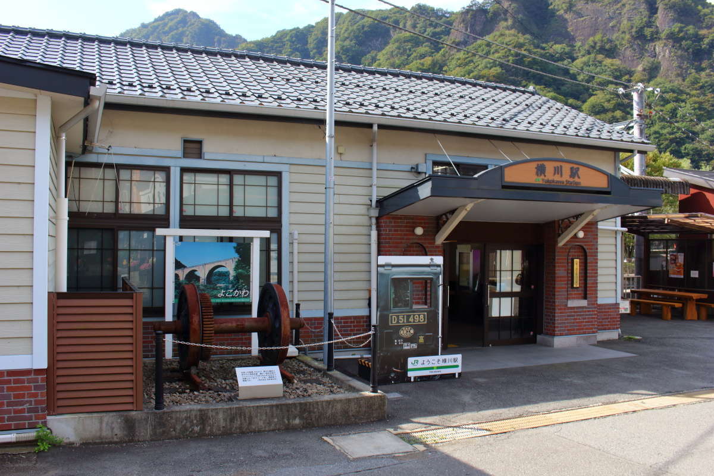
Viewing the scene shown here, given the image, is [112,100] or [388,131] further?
[388,131]

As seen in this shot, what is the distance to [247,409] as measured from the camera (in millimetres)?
6191

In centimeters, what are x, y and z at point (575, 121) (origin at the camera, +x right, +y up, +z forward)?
(495, 264, 1279)

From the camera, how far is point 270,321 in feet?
24.9

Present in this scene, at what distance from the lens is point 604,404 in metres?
7.71

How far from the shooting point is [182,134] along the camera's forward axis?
9227 mm

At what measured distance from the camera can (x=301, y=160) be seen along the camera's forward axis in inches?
389

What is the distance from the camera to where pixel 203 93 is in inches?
364

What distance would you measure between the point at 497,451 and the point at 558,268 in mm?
6393

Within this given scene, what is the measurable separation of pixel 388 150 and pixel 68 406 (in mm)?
6814

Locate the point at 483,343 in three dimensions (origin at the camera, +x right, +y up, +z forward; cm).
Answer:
(258, -215, 1150)

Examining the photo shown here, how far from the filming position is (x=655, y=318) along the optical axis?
1680cm

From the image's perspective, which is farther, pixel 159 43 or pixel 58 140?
pixel 159 43

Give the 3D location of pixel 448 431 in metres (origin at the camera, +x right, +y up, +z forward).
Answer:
(1.06, -2.23, 6.48)

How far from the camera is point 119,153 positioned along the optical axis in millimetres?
8859

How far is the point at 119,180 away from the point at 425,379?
571cm

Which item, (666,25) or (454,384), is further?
(666,25)

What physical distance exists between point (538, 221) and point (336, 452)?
7.51m

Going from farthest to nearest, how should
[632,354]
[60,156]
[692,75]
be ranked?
[692,75], [632,354], [60,156]

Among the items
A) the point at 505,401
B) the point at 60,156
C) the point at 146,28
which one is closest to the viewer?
the point at 60,156

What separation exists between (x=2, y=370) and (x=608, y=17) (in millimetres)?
65067

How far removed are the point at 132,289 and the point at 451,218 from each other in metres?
5.35

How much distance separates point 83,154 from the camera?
339 inches
